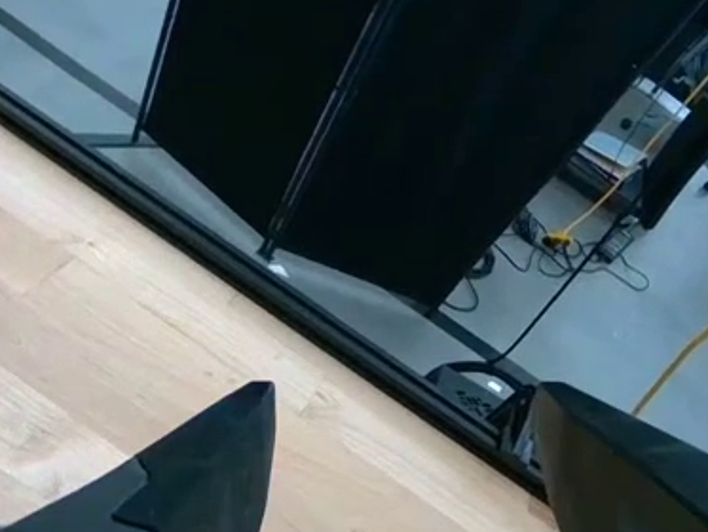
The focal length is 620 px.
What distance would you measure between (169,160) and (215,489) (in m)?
1.892

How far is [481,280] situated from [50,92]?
149.5 centimetres

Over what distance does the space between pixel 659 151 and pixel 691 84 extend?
31.3 centimetres

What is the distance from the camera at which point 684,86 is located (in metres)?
2.868

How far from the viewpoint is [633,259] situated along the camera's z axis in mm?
2804

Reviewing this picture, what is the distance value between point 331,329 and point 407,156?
3.593ft

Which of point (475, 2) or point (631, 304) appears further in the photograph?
point (631, 304)

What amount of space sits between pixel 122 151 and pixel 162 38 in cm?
33.9

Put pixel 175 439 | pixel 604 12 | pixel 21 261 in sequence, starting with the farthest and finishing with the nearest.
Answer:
1. pixel 604 12
2. pixel 21 261
3. pixel 175 439

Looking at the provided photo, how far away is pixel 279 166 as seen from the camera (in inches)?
63.96

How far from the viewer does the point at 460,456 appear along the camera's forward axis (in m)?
0.463

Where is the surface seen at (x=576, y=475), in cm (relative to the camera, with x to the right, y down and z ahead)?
(3.2, 3.0, 8.7)

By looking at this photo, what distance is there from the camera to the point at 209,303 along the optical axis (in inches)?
18.06

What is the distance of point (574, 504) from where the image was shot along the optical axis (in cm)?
8.8

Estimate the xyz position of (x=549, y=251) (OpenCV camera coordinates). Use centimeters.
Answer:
(79.4, -5.5, 250.7)

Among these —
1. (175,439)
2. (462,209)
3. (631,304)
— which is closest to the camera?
(175,439)

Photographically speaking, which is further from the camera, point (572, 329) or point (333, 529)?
point (572, 329)

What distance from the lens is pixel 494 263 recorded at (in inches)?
89.07

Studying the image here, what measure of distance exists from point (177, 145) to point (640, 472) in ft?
6.100

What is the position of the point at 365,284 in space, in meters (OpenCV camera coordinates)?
(0.032, 0.056, 1.830)

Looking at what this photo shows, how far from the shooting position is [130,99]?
195.3cm

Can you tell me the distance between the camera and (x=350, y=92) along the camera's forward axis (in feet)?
4.631

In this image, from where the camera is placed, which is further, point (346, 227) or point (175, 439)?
point (346, 227)
